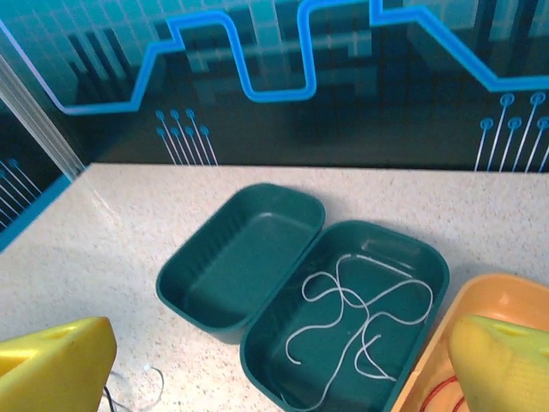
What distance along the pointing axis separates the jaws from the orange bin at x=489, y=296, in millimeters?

222 mm

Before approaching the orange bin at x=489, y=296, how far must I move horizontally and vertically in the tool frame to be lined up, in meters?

0.236 m to the right; 0.179 m down

